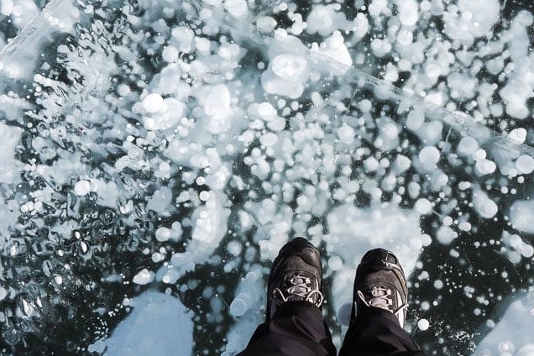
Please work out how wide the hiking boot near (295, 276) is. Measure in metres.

Around 0.11 meters

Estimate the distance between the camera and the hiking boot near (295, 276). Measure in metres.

Around 1.24 meters

